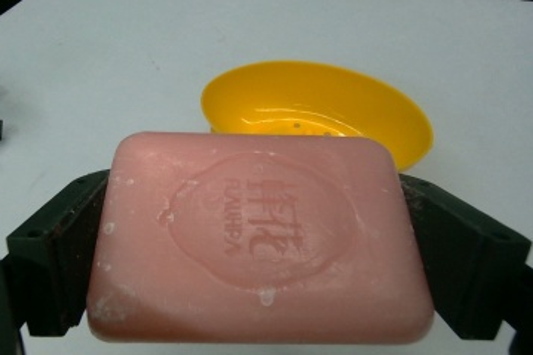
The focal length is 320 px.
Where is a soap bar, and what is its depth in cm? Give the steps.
Pixel: (257, 251)
Endpoints: (99, 236), (415, 240)
Size in pixels = sqrt((415 - 99)^2 + (240 - 236)^2) = 316 px
Real size: about 7.3 cm
Distance from the camera = focal length * real size / size in pixels = 320 * 7.3 / 316 = 7.4 cm
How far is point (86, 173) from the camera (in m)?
0.261
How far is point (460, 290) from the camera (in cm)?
6.7
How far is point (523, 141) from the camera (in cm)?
19.9
